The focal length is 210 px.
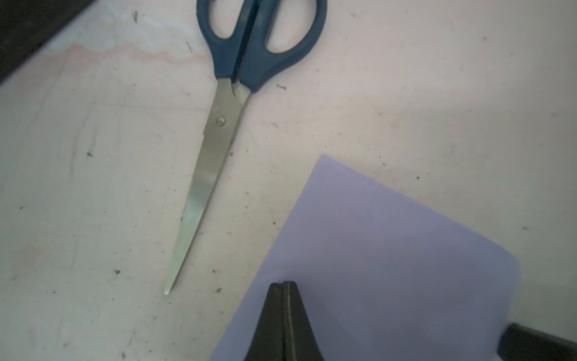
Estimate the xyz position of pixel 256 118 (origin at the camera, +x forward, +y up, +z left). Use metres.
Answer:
(0.108, 0.030, 0.017)

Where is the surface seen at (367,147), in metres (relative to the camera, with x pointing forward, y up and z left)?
(0.106, 0.016, -0.039)

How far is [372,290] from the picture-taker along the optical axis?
3.92 inches

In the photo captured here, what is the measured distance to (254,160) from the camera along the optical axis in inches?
4.16

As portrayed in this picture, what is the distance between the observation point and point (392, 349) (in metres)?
0.10

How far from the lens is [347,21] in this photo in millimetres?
112

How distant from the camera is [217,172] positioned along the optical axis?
102 millimetres

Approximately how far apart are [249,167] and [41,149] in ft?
0.37

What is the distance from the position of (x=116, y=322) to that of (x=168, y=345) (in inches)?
1.08

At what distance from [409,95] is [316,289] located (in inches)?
4.02

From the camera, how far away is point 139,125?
0.11m

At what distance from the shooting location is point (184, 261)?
0.331 feet

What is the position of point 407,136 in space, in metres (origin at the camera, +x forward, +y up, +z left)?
(0.107, 0.021, -0.060)

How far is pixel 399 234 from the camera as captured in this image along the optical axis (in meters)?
0.10

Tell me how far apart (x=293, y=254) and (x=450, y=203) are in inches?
3.11

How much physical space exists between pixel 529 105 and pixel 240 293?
16.7 centimetres

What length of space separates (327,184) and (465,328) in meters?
0.09

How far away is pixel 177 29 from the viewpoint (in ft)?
0.37
